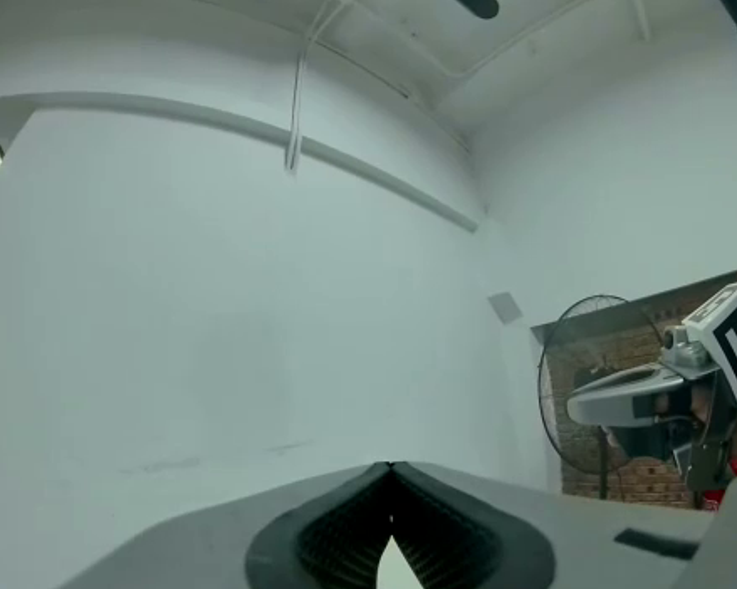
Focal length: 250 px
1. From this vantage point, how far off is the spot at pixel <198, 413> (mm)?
514 mm.
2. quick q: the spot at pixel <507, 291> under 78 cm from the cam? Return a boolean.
False
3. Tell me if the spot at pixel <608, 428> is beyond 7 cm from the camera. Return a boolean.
True
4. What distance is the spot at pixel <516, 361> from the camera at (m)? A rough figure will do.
1.39 m.
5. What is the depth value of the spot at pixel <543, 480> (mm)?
1057 mm.
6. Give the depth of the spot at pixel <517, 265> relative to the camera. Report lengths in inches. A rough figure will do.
60 in.
